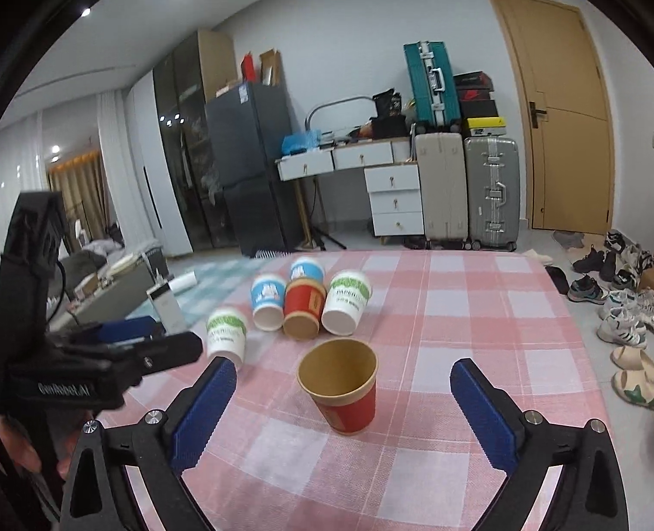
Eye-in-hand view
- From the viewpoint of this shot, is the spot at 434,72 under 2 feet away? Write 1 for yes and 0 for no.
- 0
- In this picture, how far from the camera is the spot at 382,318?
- around 1.3 feet
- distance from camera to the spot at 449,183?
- around 4.9 feet
